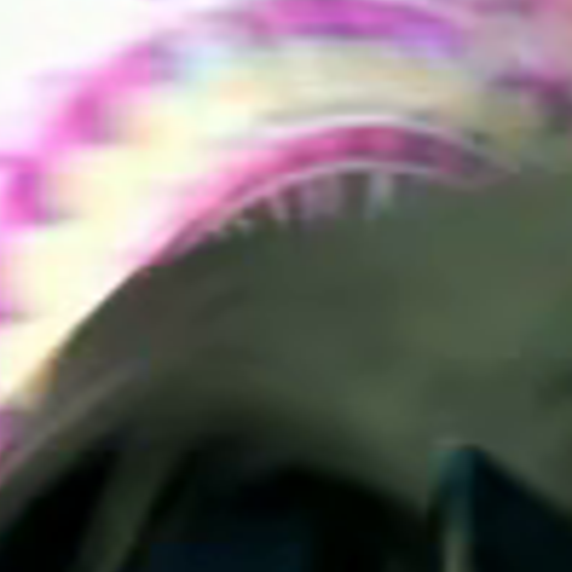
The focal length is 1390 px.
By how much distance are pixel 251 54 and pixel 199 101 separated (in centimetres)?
3.0

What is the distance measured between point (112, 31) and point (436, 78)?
139mm

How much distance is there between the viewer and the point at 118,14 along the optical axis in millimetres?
489

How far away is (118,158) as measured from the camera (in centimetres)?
48.1

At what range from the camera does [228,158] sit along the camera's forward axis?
50.3 cm

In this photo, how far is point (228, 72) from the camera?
50.8 centimetres

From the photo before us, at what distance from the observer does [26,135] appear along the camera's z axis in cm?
46.6

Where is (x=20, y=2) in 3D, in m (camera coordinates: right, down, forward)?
(-0.089, -0.095, 0.471)

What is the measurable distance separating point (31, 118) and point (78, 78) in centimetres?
2.3

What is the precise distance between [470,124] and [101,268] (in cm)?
17.4

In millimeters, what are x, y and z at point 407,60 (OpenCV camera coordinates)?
(48, -90, 550)

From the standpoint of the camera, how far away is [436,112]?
1.815 ft

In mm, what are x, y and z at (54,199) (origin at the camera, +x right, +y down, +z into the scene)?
(-76, -29, 468)

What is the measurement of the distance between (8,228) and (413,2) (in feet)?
0.643

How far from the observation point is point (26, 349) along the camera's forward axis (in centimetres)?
45.5

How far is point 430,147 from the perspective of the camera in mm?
550

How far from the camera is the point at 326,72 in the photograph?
1.738 ft

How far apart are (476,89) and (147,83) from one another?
0.481 ft
